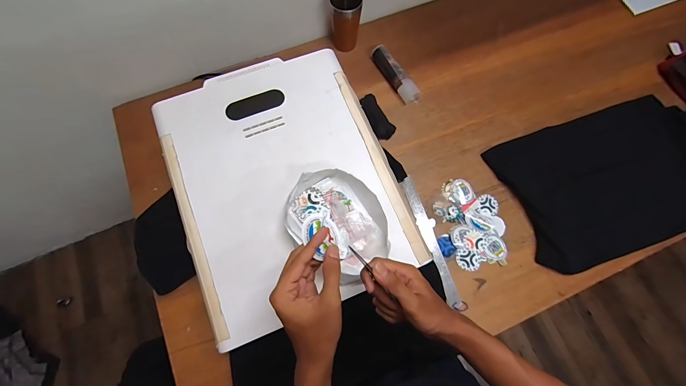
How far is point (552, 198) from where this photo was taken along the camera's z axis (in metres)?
0.740

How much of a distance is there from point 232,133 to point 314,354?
452 millimetres

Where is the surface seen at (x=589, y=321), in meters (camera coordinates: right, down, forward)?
(1.156, 0.605, 1.422)

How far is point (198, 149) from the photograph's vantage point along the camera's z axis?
23.46 inches

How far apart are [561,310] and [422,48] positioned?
1357 mm

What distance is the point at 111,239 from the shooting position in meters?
1.513

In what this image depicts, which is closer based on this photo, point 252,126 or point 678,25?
point 252,126

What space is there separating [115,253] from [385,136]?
150.1cm

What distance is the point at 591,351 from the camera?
138.2cm

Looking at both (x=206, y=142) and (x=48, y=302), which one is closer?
(x=206, y=142)

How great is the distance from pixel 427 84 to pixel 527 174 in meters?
0.357

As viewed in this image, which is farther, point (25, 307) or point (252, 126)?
point (25, 307)

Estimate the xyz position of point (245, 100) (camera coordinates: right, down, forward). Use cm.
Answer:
(-20.3, -19.1, 63.0)

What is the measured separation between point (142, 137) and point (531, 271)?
1.020 metres

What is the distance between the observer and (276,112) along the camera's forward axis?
0.625 metres

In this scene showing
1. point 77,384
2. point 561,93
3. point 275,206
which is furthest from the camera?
point 77,384

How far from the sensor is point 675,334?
143.8 centimetres

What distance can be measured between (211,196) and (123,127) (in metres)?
0.447

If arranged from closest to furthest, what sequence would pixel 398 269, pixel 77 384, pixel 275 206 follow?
pixel 398 269
pixel 275 206
pixel 77 384

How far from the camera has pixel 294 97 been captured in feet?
2.071

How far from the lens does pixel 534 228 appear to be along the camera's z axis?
2.381ft

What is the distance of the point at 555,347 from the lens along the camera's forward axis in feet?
4.532

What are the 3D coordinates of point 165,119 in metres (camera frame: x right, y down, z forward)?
(-0.357, -0.147, 0.612)
